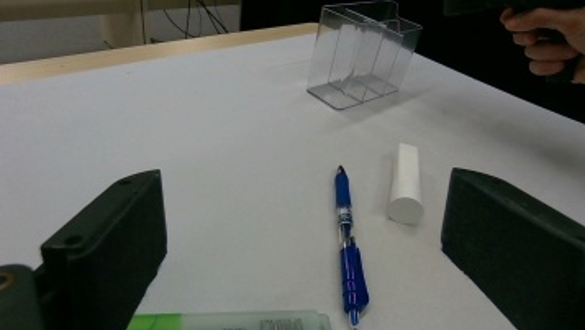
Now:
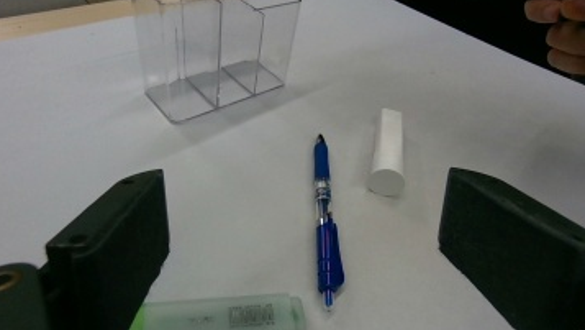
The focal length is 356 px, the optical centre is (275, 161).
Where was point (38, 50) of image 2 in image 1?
[80, 85]
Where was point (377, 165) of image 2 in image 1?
[396, 193]
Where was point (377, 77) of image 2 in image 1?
[392, 116]
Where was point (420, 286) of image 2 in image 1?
[443, 310]
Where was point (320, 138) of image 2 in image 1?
[340, 169]
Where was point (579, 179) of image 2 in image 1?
out of view
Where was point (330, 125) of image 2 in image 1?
[349, 158]
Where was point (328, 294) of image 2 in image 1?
[354, 314]
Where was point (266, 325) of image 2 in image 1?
out of view
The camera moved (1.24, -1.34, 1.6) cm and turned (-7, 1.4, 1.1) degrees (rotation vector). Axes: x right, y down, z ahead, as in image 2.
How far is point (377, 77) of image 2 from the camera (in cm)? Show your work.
In image 1: (392, 116)
Lens distortion: small
Corrected for the turn = (392, 116) rotated by (7, -1.4, -1.1) degrees = (384, 69)
Shift in y = 69 - 77 = -8 px, too small to triangulate
Estimated depth ~ 39.9 cm
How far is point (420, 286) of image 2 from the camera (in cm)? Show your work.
In image 1: (443, 310)
Lens distortion: small
Corrected for the turn = (443, 310) rotated by (7, -1.4, -1.1) degrees = (428, 257)
Shift in y = 257 - 286 = -29 px
Pixels from centre = 257 - 161 = 96 px
Depth = (focal length * move down - pixels from centre * move ahead) / shift = (356 * (-1.34) - 96 * 1.6) / (-29) = (-477.04 - 153.6) / (-29) = -630.64 / (-29) = 21.7 cm
